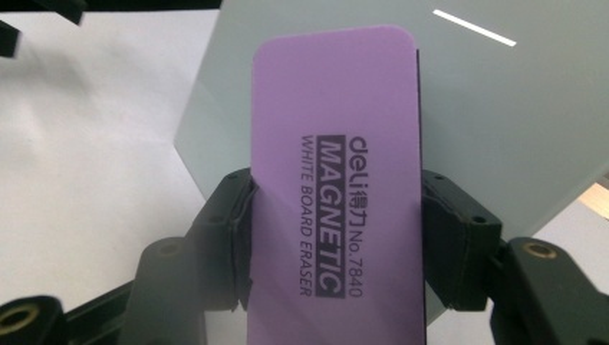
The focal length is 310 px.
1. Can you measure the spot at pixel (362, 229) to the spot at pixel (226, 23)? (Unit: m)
About 0.18 m.
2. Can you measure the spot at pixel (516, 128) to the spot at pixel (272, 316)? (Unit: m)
About 0.09 m.
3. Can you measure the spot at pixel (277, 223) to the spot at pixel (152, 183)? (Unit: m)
About 0.18 m.
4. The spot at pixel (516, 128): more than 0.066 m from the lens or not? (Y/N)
Y.
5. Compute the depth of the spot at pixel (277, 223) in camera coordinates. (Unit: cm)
About 8 cm.
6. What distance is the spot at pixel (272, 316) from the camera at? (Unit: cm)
About 8 cm.
